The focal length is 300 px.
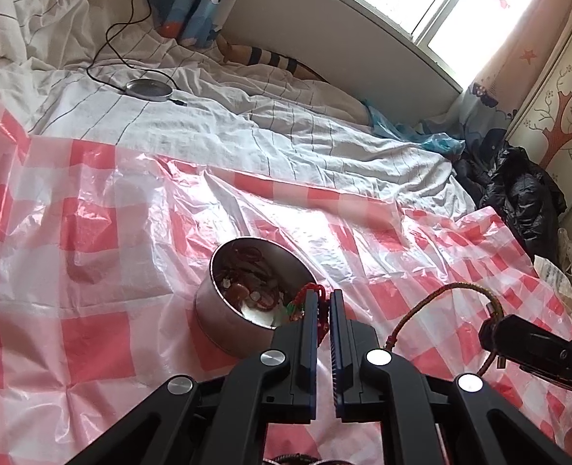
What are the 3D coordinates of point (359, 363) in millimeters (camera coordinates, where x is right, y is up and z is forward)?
(21, -38, 80)

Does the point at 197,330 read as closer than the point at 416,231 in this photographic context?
Yes

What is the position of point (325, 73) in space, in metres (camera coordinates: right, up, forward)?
(0.141, 0.623, 1.048)

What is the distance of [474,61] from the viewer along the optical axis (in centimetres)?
113.1

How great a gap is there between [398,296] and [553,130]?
1.751m

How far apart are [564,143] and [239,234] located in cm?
186.7

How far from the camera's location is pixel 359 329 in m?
0.096

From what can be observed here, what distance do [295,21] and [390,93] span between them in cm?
54.0

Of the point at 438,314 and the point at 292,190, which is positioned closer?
the point at 438,314

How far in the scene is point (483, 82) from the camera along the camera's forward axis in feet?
3.446

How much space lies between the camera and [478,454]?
40 millimetres

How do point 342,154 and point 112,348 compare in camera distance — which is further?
point 342,154

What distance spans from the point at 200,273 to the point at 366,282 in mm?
204

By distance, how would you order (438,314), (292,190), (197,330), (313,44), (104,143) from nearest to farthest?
(197,330) < (104,143) < (438,314) < (292,190) < (313,44)

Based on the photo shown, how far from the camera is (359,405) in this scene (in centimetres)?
6.5

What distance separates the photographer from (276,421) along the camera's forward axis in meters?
0.068

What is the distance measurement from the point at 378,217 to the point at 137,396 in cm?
45.4

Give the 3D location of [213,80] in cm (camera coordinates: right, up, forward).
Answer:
(-19.6, 38.4, 68.2)

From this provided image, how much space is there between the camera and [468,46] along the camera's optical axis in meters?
1.109

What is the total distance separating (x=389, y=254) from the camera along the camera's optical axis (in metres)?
0.448

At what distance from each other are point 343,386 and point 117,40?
2.626ft

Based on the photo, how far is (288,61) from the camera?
965 mm

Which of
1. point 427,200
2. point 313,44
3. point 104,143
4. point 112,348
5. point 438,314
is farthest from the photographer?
point 313,44
